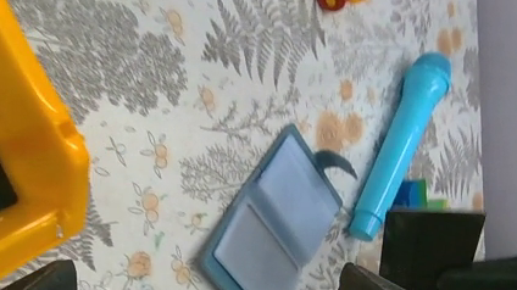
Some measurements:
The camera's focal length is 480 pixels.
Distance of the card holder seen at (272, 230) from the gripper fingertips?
10.0in
